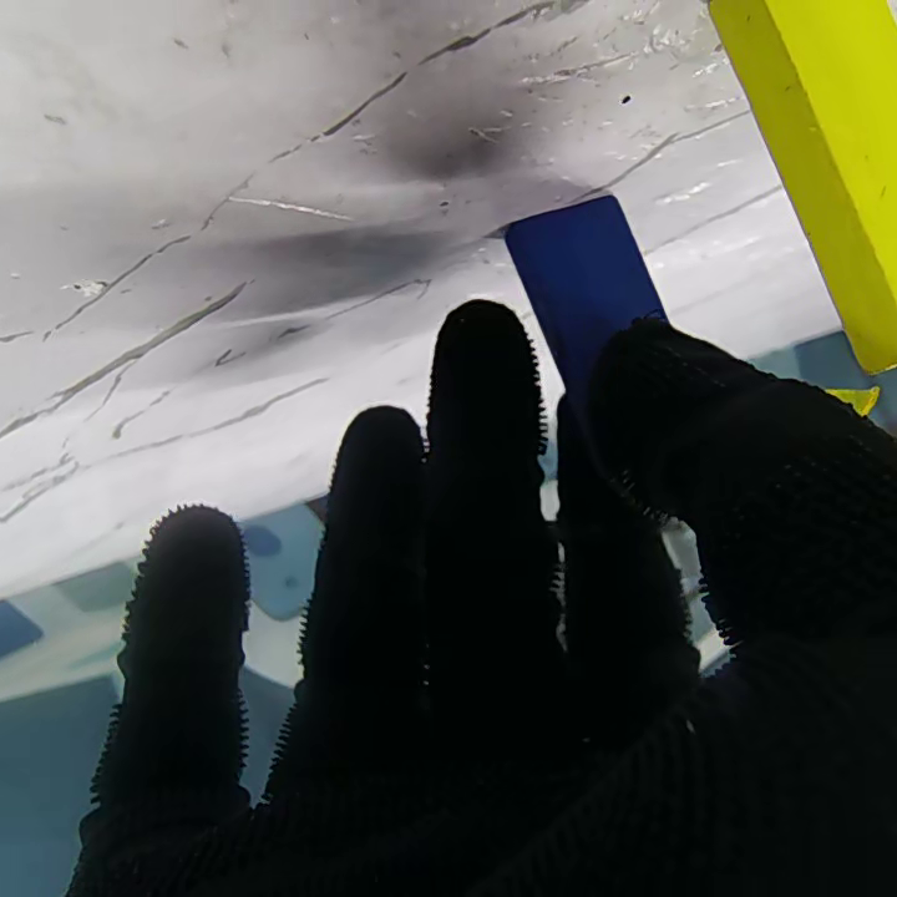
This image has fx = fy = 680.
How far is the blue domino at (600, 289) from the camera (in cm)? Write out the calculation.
Real size ~ 2.0 cm
Edges: (536, 316), (646, 270)
Size in the image = sqrt((646 - 536)**2 + (316 - 270)**2) = 119 px
Depth = focal length * real size / size in the image = 680 * 2.0 / 119 = 11.4 cm
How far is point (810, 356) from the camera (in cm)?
77.4
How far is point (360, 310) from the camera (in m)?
0.126
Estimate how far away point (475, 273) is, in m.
0.129
